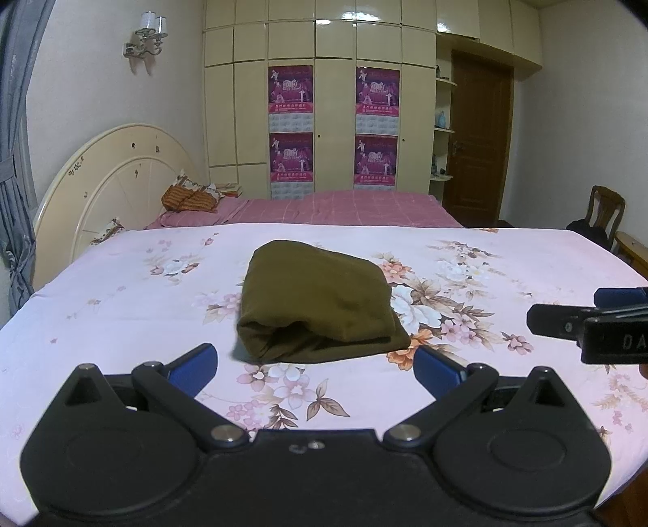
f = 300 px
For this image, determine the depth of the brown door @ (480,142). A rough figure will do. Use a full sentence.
The brown door @ (480,142) is at a depth of 250 cm.

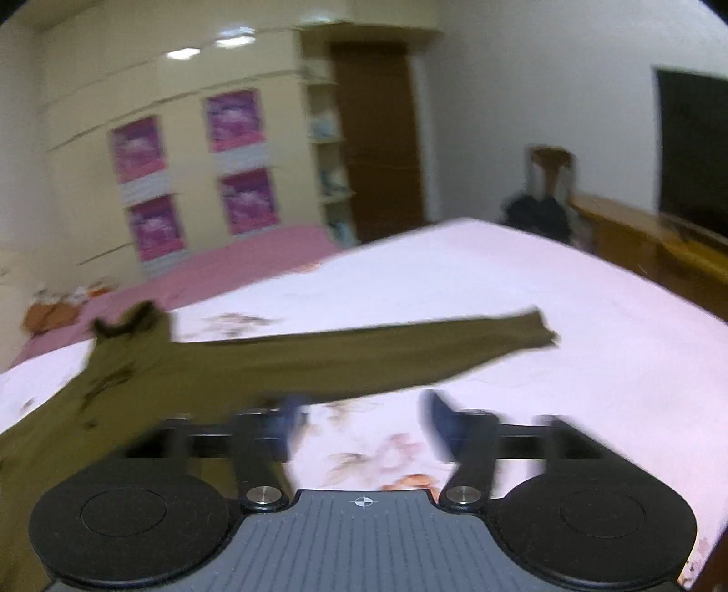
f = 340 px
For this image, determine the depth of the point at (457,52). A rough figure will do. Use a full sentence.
The point at (457,52) is at a depth of 186 cm.

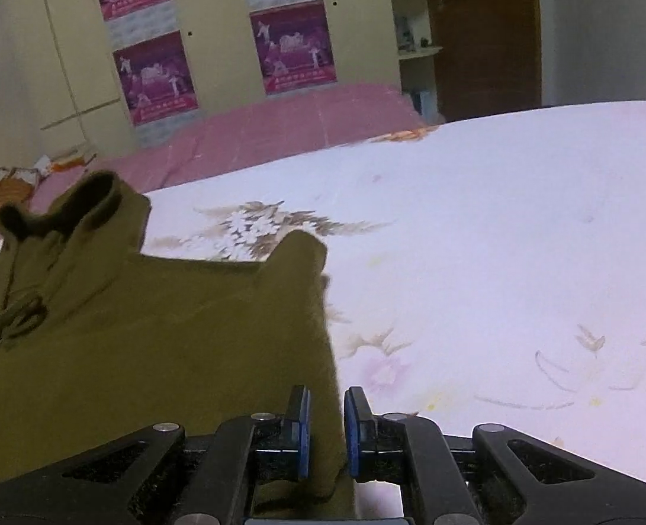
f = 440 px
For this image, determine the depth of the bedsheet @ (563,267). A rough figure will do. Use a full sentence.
The bedsheet @ (563,267) is at a depth of 27 cm.

